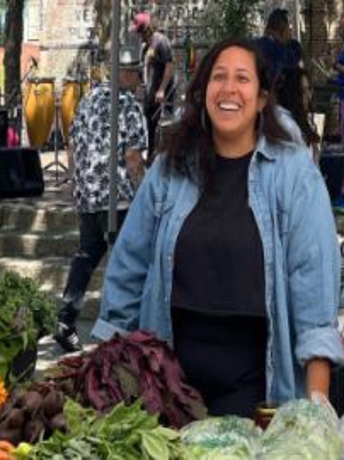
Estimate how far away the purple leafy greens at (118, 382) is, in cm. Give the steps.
Edges: (49, 370), (205, 407)
True size ≈ 41.5 cm
Apparent size = √((205 - 49)² + (407 - 370)²) = 160 px
Focal length ≈ 950 px
Depth = focal length · true size / apparent size = 950 · 41.5 / 160 = 246.4 cm
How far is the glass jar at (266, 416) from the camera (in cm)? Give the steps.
Edges: (271, 406), (263, 429)
True size ≈ 6.3 cm
Apparent size = √((271 - 263)² + (429 - 406)²) = 24 px
Depth = focal length · true size / apparent size = 950 · 6.3 / 24 = 249.4 cm
